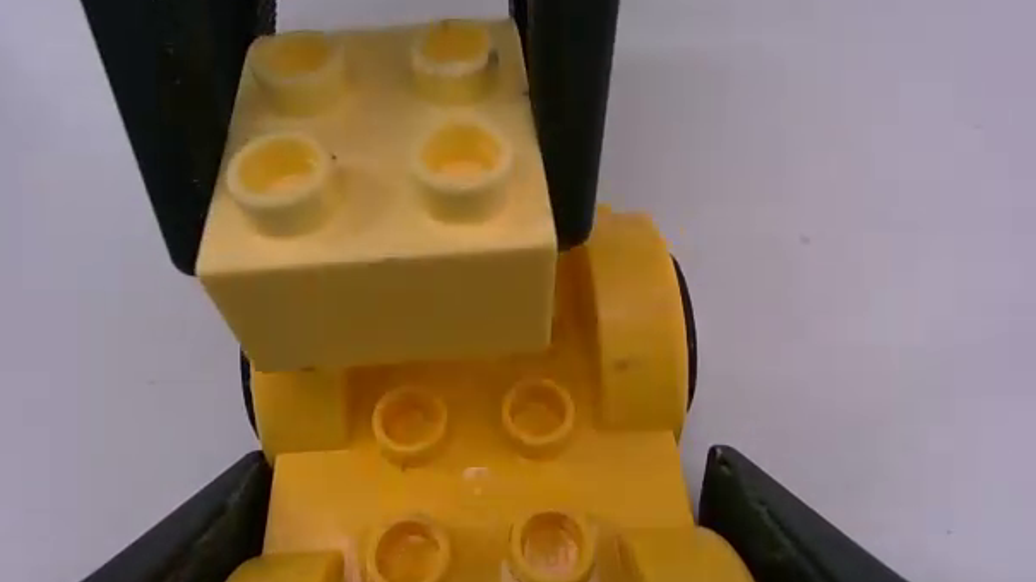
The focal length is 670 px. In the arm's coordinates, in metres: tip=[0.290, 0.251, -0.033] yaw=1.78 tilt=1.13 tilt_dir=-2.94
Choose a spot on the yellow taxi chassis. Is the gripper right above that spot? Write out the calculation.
Yellow taxi chassis: pixel (473, 481)
Where the gripper would land: (495, 488)
Gap right in the image ≈ -0.003 m
Gap up in the image ≈ -0.003 m
Image right, in the arm's axes = (cos(yaw), sin(yaw)) = (cos(1.78), sin(1.78)) = (-0.208, 0.978)
Image up, in the arm's axes = (-sin(yaw), cos(yaw)) = (-0.978, -0.208)
Move = gap right * image right + gap up * image up = -0.003 * (-0.208, 0.978) + (-0.003) * (-0.978, -0.208) = (0.004, -0.002) m
New position = tip + move = (0.290, 0.251) + (0.004, -0.002) = (0.294, 0.249) m
Length of the move = sqrt(0.004^2 + (-0.002)^2) = 0.004 m
Lined up (within 0.02 m)? 0.004 < 0.02, so yes
